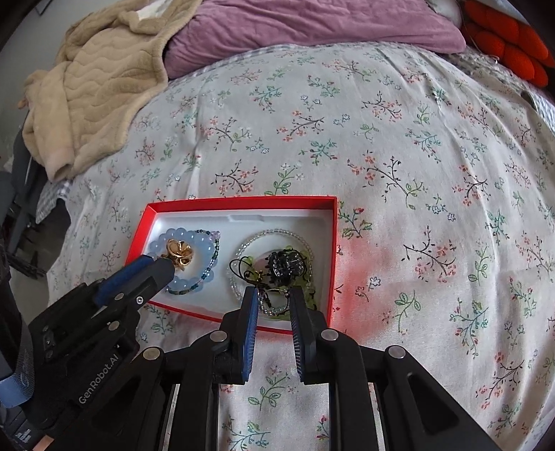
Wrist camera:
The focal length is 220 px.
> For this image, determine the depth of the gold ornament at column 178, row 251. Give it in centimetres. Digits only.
17.3
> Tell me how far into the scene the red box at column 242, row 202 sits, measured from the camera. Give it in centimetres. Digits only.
17.2
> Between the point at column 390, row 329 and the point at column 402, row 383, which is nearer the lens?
point at column 402, row 383
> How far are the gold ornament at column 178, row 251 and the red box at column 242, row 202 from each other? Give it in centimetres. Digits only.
6.8
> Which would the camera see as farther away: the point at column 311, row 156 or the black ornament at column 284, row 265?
point at column 311, row 156
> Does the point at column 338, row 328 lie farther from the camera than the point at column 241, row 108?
no
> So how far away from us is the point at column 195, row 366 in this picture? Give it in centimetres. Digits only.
5.9
